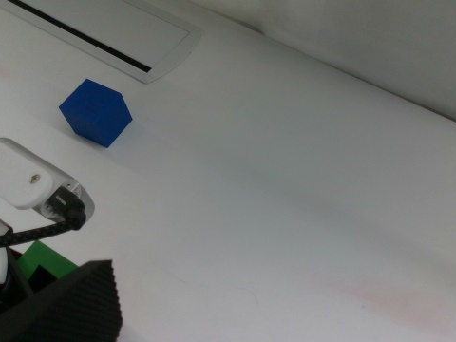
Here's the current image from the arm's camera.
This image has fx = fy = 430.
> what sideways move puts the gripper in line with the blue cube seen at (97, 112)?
left by 8.5 inches
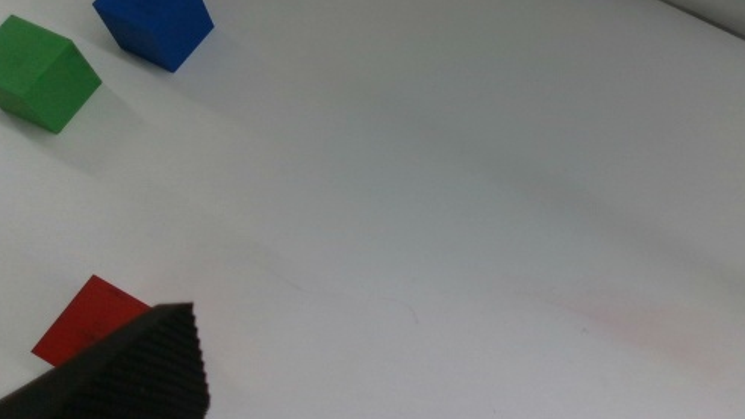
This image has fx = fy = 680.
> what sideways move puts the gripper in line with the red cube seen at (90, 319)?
left by 8.5 inches
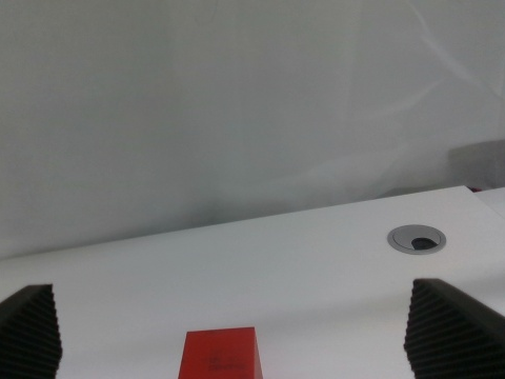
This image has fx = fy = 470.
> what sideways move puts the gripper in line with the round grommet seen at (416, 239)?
right by 8.0 inches
